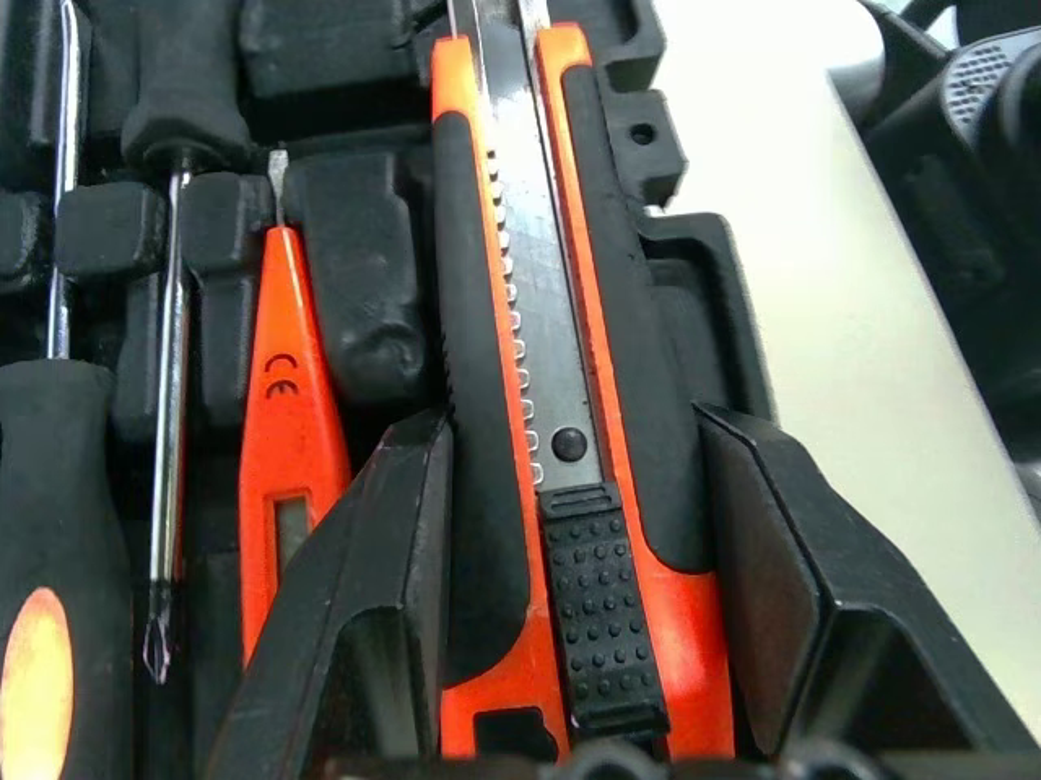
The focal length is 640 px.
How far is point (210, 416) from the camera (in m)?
0.105
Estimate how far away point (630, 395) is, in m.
0.095
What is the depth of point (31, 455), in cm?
9.7
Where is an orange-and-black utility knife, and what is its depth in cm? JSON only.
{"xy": [537, 376], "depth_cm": 9.9}
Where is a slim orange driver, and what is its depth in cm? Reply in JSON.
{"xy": [290, 437], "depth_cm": 9.8}
